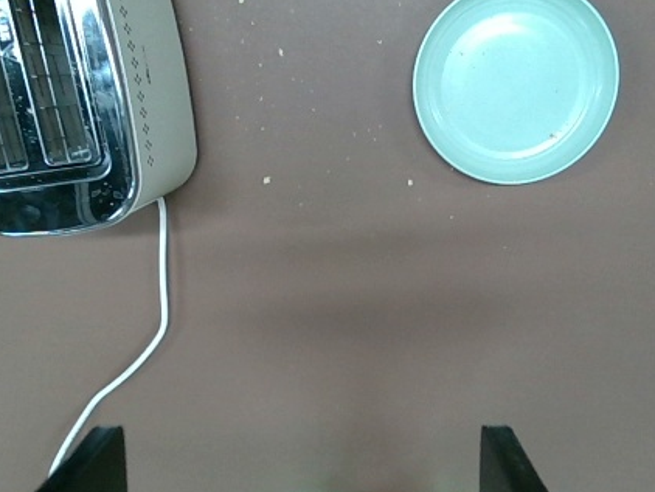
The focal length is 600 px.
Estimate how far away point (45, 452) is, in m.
0.736
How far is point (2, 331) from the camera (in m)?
0.700
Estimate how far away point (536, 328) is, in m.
0.662
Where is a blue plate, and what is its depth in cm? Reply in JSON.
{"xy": [516, 69], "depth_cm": 59.6}
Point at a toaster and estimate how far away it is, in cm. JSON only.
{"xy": [39, 14], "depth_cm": 45.8}
